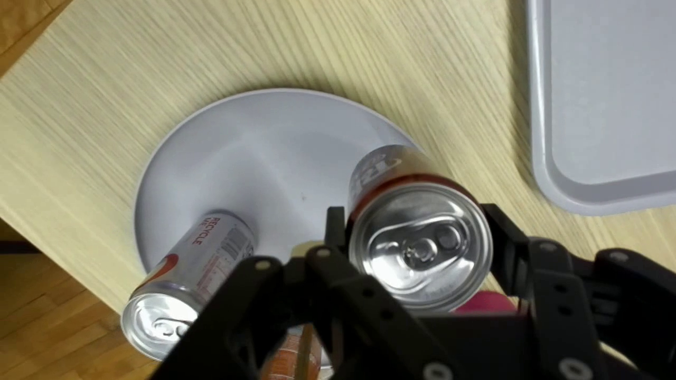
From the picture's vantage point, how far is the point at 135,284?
354 mm

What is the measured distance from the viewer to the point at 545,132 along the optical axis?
0.274 metres

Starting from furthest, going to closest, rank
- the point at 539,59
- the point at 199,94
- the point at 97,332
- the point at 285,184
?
1. the point at 97,332
2. the point at 285,184
3. the point at 199,94
4. the point at 539,59

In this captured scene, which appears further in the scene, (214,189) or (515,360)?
(214,189)

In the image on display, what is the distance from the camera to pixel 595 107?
0.915 feet

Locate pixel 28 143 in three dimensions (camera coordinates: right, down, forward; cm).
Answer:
(-24.5, -3.3, 30.2)

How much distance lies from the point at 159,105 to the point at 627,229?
388mm

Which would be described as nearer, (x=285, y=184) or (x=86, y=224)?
(x=285, y=184)

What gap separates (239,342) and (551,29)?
0.274m

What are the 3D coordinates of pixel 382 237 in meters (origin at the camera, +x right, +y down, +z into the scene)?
(0.016, 0.020, 0.150)

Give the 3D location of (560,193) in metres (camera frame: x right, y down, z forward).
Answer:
(0.165, 0.006, 0.291)

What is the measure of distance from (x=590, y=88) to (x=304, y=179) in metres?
0.218

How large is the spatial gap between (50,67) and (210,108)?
121 mm

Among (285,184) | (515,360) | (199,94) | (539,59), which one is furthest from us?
(285,184)

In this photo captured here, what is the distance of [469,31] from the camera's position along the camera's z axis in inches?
10.36

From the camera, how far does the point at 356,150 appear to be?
11.59 inches

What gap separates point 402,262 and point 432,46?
17.6 cm

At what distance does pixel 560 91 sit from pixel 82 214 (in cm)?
39.0

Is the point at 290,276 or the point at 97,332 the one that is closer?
the point at 290,276

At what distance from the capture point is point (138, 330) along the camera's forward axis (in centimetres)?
23.6

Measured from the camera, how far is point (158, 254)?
328 mm

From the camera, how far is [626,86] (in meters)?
0.273

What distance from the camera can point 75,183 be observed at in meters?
0.316
